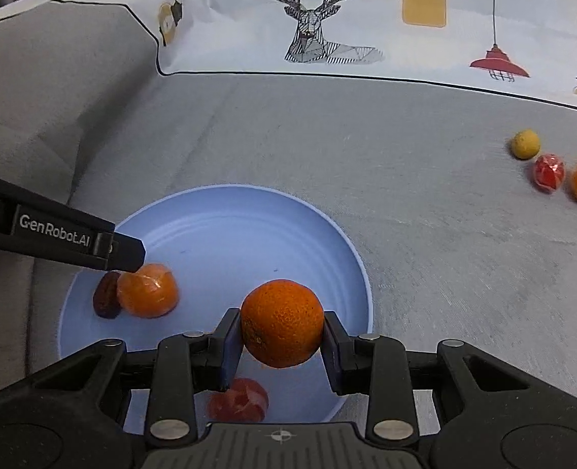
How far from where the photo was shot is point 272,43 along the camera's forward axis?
46.9cm

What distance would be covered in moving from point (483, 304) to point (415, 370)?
15.9 cm

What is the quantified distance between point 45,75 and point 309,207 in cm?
26.5

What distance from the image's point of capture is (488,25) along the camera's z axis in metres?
0.40

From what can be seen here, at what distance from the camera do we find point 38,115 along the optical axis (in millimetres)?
257

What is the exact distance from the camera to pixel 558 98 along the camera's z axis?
1.136 feet

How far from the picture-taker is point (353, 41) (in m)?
0.45

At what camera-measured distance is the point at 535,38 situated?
0.38 meters

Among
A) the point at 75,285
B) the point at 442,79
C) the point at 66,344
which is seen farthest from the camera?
the point at 442,79

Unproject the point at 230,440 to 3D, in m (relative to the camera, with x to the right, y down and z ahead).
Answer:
(-0.009, 0.034, 0.055)

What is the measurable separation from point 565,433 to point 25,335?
0.30 meters

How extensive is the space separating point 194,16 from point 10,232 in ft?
1.66

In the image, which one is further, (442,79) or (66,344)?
(442,79)

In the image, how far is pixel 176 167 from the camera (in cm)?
33.6

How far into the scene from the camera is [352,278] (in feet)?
0.73

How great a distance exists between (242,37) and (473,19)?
0.32 metres

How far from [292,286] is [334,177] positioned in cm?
18.6

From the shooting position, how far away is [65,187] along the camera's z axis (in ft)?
1.02

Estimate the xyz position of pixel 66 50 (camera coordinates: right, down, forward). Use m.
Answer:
(-0.215, -0.178, 0.292)

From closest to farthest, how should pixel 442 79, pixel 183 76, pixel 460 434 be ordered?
pixel 460 434
pixel 442 79
pixel 183 76

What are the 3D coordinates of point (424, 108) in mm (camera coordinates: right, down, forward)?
(138, -127, 354)

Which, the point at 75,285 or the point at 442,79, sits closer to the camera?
the point at 75,285

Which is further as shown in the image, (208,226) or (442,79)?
(442,79)
